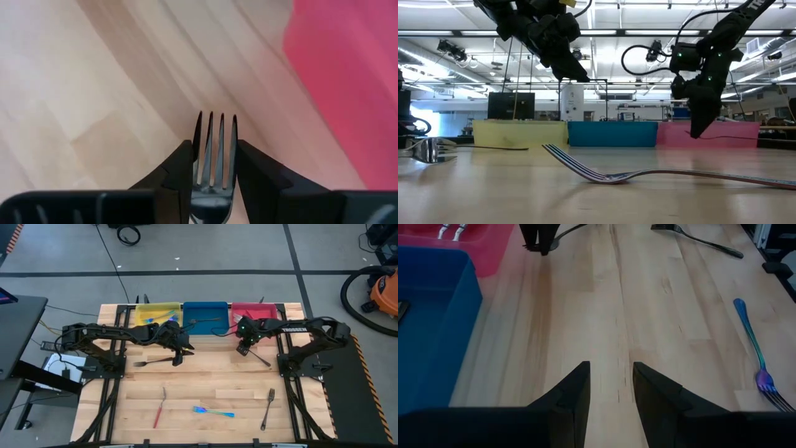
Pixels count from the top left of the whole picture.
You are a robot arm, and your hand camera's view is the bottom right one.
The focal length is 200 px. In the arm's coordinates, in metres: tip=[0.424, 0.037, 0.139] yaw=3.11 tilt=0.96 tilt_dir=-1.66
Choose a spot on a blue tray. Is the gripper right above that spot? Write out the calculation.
Blue tray: at (422, 317)
Where the gripper would land: (597, 427)
Gap right in the image: about -0.237 m
Gap up in the image: about 0.131 m
Image right, in the arm's axes = (cos(yaw), sin(yaw)) = (cos(3.11), sin(3.11)) = (-1.000, 0.032)
Image up, in the arm's axes = (-sin(yaw), cos(yaw)) = (-0.032, -1.000)
Move = gap right * image right + gap up * image up = -0.237 * (-1.000, 0.032) + 0.131 * (-0.032, -1.000) = (0.233, -0.139) m
Target = tip + move = (0.424, 0.037) + (0.233, -0.139) = (0.657, -0.102) m
Length of the move = sqrt(0.233^2 + (-0.139)^2) = 0.271 m
Lined up (within 0.02 m)? 0.271 >= 0.02, so no
